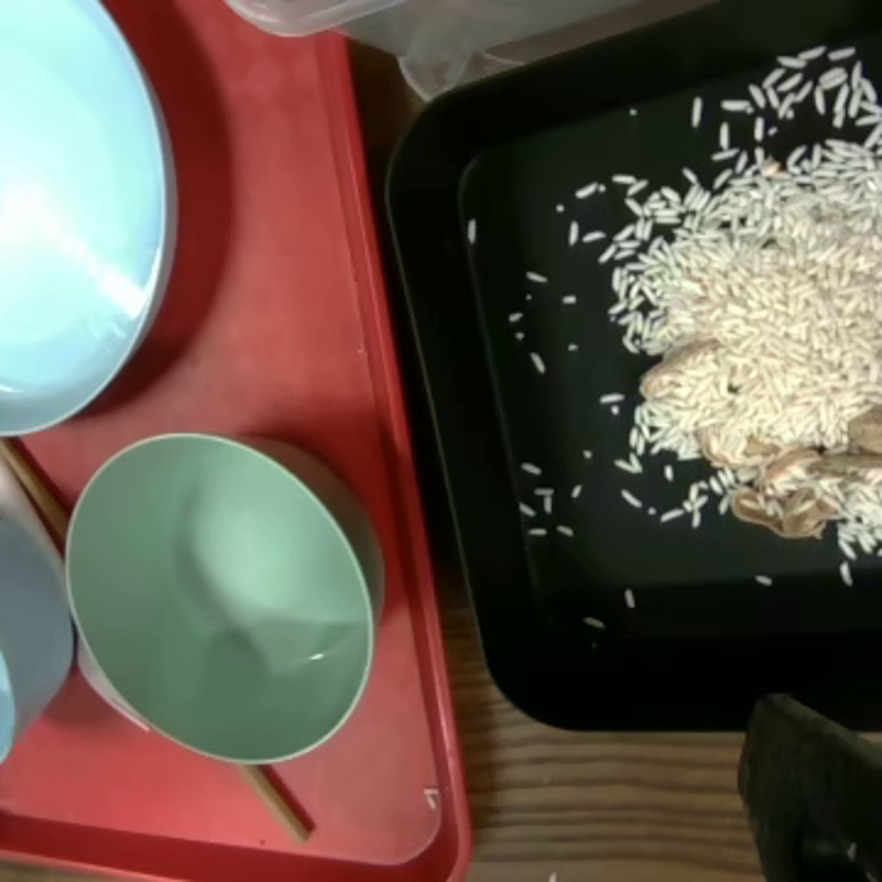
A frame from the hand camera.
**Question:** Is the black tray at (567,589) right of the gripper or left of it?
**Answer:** Right

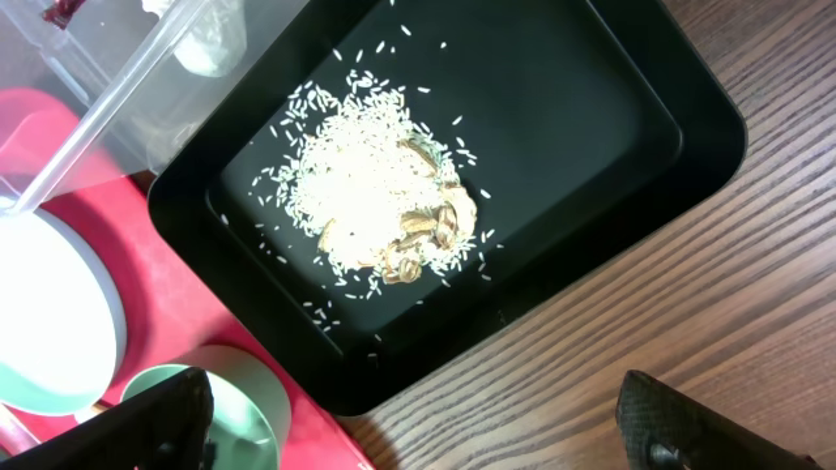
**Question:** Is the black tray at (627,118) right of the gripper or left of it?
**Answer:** Right

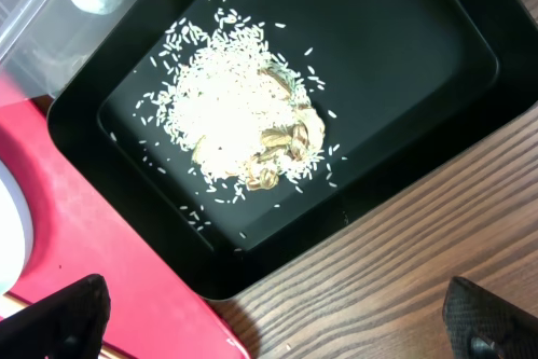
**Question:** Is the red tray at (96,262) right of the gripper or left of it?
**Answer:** Left

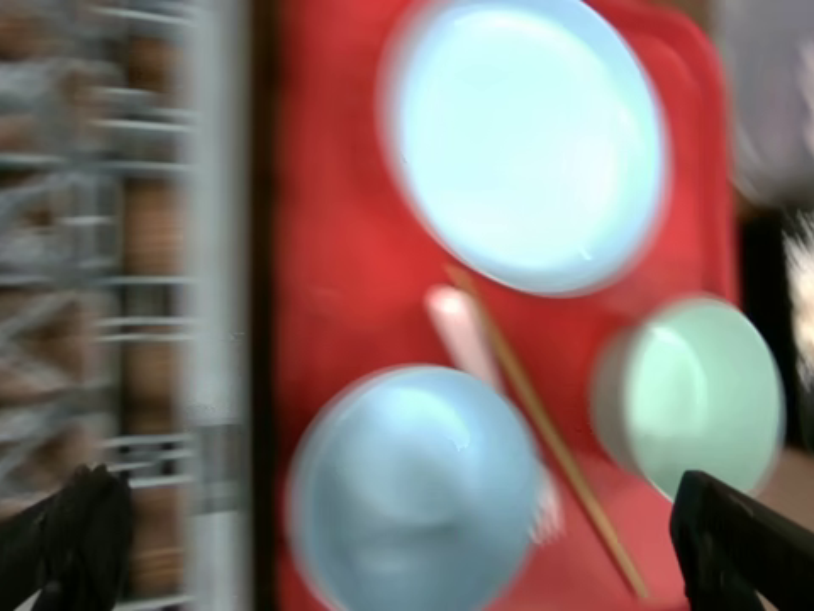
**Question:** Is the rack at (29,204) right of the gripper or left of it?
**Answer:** Left

